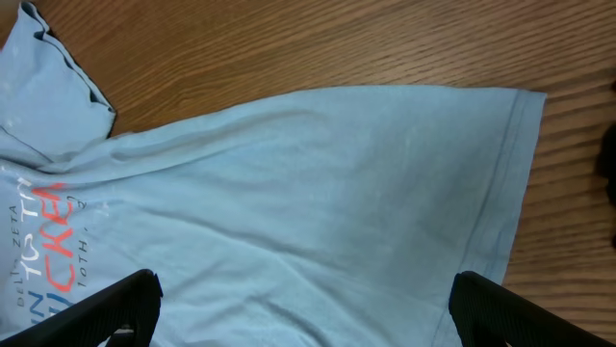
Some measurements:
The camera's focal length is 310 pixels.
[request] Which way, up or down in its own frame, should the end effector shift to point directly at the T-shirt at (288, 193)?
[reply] It's down.
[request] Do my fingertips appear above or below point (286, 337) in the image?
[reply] In the image, the fingertips are above point (286, 337).
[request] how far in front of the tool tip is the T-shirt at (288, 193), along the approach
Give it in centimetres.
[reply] Roughly 16.9 cm ahead of the tips.
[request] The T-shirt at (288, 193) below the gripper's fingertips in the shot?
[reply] No.
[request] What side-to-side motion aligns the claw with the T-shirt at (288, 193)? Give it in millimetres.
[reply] Close to 16 mm left.
